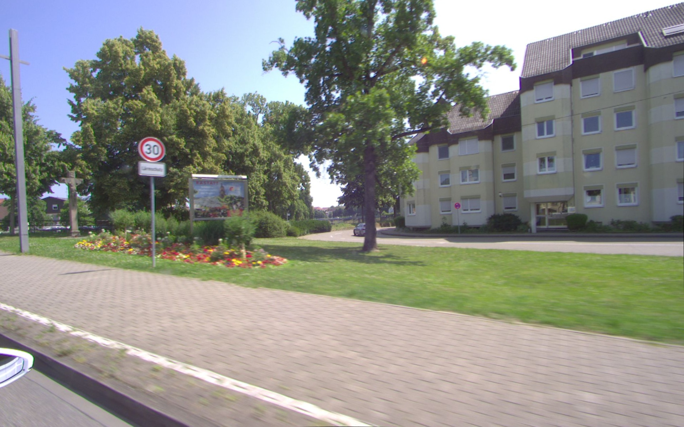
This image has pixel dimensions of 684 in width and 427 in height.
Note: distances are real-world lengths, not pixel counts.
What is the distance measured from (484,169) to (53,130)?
3396cm

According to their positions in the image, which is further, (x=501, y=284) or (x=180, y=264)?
(x=180, y=264)

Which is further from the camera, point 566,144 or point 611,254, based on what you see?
point 566,144

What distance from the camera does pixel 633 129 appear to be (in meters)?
25.4

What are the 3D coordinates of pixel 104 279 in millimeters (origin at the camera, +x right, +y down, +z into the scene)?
(-5090, 1221, 7499)

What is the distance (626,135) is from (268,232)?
99.1ft

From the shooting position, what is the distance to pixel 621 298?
20.4 feet

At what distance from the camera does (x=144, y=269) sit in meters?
8.64

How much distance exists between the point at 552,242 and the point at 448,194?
548 inches

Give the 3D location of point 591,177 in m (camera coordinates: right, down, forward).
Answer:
(19.16, -3.16, 26.84)

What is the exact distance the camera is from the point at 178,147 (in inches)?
1017

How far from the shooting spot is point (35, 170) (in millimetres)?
20896

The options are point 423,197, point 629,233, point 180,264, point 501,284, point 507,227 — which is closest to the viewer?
point 501,284

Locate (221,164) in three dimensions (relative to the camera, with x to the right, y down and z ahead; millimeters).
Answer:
(-11143, -4908, 32245)

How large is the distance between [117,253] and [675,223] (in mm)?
30952

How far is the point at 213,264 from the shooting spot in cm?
931

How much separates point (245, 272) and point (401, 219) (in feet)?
120

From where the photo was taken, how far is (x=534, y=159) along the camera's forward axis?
27.9 m

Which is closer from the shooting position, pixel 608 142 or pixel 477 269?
pixel 477 269

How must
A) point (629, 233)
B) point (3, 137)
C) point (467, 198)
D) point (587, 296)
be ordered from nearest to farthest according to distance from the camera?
point (587, 296) < point (3, 137) < point (629, 233) < point (467, 198)

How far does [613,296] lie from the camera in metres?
6.51

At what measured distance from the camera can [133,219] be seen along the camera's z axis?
728 inches

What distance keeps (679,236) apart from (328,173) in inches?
832
